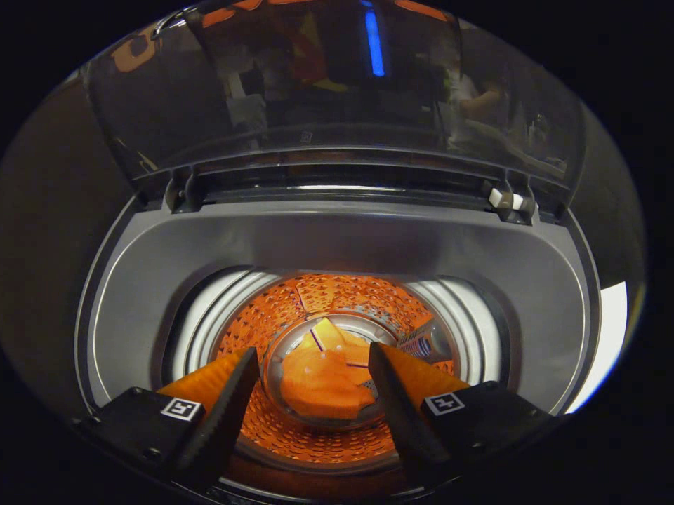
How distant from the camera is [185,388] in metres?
0.07

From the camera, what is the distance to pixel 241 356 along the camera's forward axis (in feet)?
0.40

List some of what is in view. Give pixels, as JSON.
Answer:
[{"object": "clothes", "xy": [320, 386]}, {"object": "lid", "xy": [334, 84]}, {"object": "washer", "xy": [341, 242]}, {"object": "drum", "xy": [306, 308]}]

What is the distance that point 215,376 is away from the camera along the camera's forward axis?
9.3cm

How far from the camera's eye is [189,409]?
0.176 feet

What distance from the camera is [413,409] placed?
0.232 ft

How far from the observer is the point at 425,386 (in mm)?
88

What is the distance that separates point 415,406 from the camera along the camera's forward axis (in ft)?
0.24

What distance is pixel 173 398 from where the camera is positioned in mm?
57
